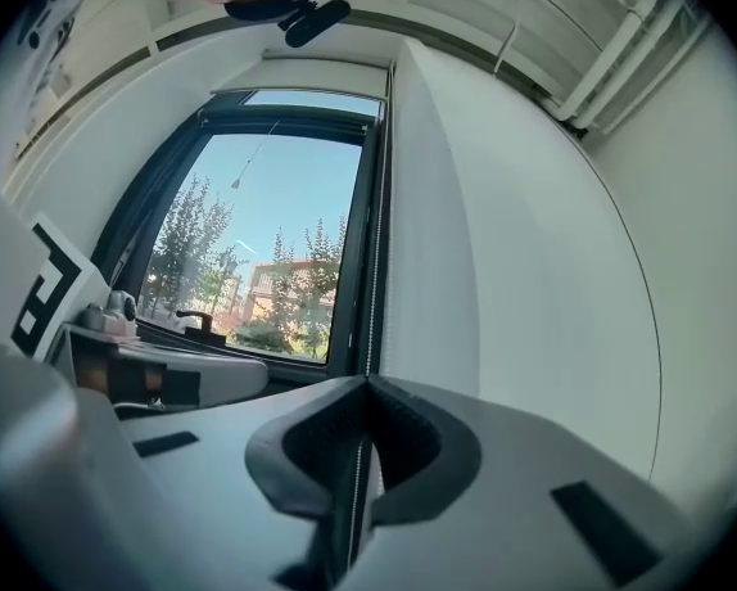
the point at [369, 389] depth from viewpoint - 98 millimetres
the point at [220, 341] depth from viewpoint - 388 millimetres
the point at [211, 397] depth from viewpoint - 91 millimetres
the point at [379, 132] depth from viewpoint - 488 millimetres
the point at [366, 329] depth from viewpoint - 317 millimetres
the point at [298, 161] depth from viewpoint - 483 millimetres
